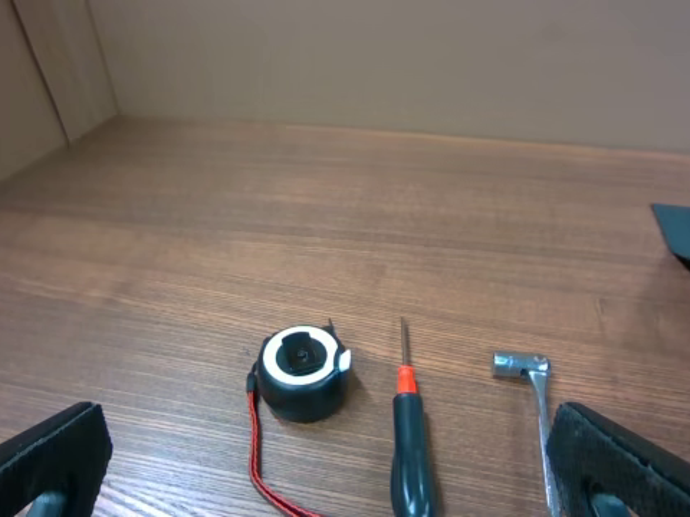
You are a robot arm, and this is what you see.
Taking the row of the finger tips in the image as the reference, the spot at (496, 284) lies above it.
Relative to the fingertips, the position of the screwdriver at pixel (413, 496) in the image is lower.
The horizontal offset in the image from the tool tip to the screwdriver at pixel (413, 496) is 0.04 meters to the right.
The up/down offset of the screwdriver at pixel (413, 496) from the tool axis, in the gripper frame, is 0.13 meters down.
